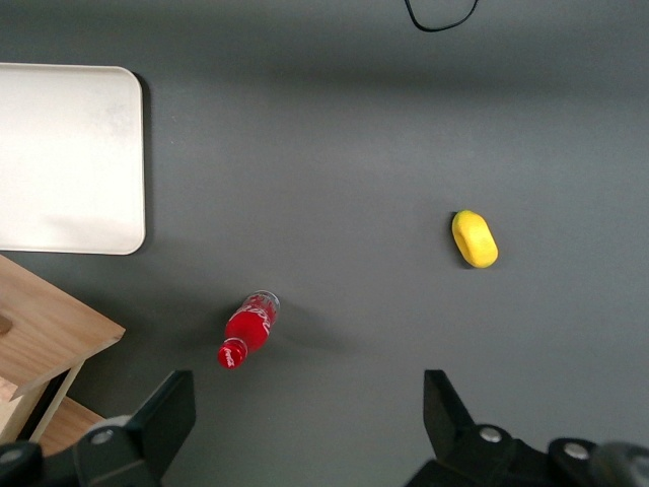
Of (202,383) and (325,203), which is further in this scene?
(202,383)

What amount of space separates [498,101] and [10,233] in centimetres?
75.0

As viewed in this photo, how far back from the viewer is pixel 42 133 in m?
0.568

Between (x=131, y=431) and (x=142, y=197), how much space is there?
0.538 metres

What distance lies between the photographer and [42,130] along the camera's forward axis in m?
0.568

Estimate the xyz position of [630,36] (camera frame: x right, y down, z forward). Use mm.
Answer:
(423, -292, 545)

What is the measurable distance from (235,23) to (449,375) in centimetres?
61.1

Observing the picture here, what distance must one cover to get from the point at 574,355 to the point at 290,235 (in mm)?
479

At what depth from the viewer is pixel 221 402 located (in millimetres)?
620

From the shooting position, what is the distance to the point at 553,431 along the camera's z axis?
0.621 m

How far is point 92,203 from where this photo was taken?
1.904 ft

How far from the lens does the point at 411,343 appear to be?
604 millimetres

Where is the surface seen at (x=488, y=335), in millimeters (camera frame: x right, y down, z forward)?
(245, 141, 601)

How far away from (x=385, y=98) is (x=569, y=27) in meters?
0.274

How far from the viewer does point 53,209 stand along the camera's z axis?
582mm

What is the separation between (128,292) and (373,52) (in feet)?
1.676

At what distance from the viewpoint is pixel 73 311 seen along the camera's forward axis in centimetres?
41.5

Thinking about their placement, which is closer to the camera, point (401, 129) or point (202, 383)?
point (401, 129)

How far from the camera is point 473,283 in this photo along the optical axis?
23.25 inches

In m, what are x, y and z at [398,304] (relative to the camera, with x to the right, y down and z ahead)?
(0.105, 0.093, 0.596)
